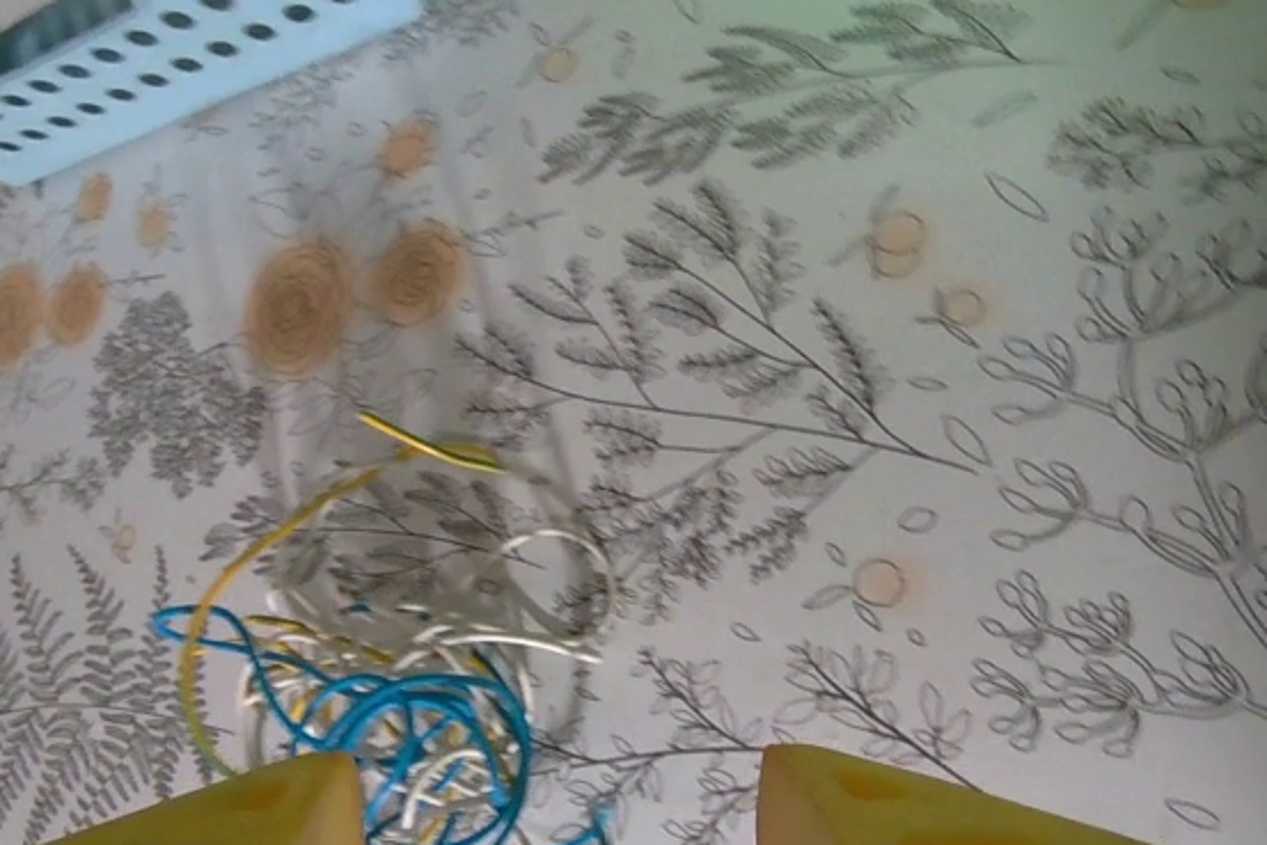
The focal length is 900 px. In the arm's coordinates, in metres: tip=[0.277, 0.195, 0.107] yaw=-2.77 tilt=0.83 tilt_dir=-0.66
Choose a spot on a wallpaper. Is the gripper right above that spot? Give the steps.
Wallpaper: at (835, 237)
Spot straight below the gripper: (793, 737)
Offset right in the image ~ 0.018 m
Offset up in the image ~ 0.098 m
Image right, in the arm's axes = (cos(yaw), sin(yaw)) = (cos(-2.77), sin(-2.77)) = (-0.932, -0.363)
Image up, in the arm's axes = (-sin(yaw), cos(yaw)) = (0.363, -0.932)
Move = offset right * image right + offset up * image up = 0.018 * (-0.932, -0.363) + 0.098 * (0.363, -0.932) = (0.019, -0.098) m
Goal = tip + move = (0.277, 0.195) + (0.019, -0.098) = (0.296, 0.097) m
Distance to move = sqrt(0.019**2 + (-0.098)**2) = 0.100 m
Lined up (within 0.02 m)? 0.100 >= 0.02, so no
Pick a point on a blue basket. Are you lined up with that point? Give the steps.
Blue basket: at (193, 5)
Spot straight below the gripper: (793, 737)
Offset right in the image ~ -0.129 m
Offset up in the image ~ 0.187 m
Image right, in the arm's axes = (cos(yaw), sin(yaw)) = (cos(-2.77), sin(-2.77)) = (-0.932, -0.363)
Image up, in the arm's axes = (-sin(yaw), cos(yaw)) = (0.363, -0.932)
Move = offset right * image right + offset up * image up = -0.129 * (-0.932, -0.363) + 0.187 * (0.363, -0.932) = (0.188, -0.127) m
Goal = tip + move = (0.277, 0.195) + (0.188, -0.127) = (0.465, 0.068) m
Distance to move = sqrt(0.188**2 + (-0.127)**2) = 0.227 m
Lined up (within 0.02 m)? 0.227 >= 0.02, so no
